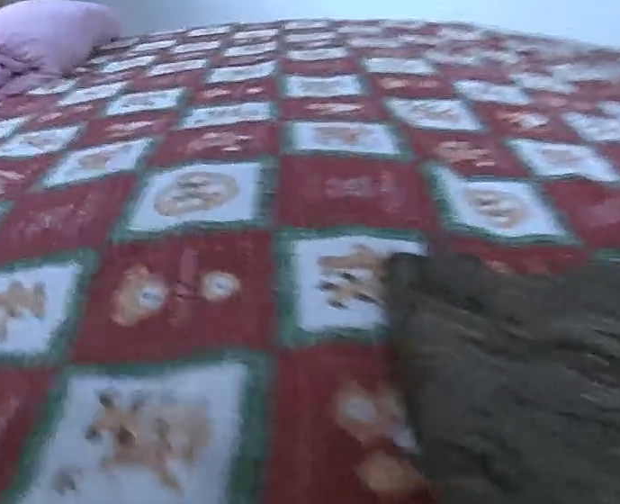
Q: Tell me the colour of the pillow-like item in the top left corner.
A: It is a pale pinkish purple.
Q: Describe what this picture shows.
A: A bed is covered with a checked, patterned blanket, with a dark crumpled cloth at the lower right and a pale pinkish-purple item in the far left corner.
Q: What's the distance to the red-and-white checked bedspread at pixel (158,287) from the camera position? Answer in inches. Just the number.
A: 10.3
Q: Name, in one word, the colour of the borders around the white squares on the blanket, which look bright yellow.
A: Green
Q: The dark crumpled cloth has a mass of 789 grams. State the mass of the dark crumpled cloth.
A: The dark crumpled cloth has a mass of 789 grams.
